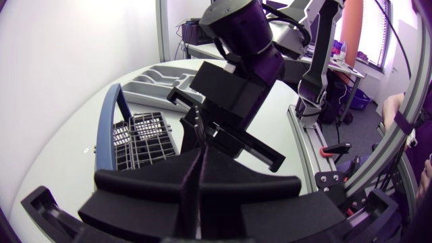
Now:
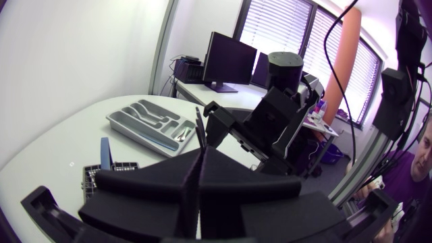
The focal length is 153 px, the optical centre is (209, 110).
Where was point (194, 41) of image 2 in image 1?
[194, 2]
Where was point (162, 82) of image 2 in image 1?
[172, 50]
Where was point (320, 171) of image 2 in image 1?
[351, 118]
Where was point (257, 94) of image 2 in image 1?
hidden
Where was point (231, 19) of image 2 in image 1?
out of view
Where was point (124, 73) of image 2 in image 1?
[130, 48]
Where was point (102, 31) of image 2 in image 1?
[95, 13]
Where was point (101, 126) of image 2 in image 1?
hidden
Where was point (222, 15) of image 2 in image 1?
out of view
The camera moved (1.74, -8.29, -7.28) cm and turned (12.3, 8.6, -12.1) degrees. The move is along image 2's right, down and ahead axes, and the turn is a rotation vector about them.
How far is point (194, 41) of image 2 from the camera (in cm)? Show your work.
Same point in image 1: (194, 2)
Lens distortion: too large to triangulate
Estimated depth: about 206.4 cm
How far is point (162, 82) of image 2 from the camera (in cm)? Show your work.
Same point in image 1: (172, 50)
Lens distortion: too large to triangulate
Estimated depth: about 158.7 cm
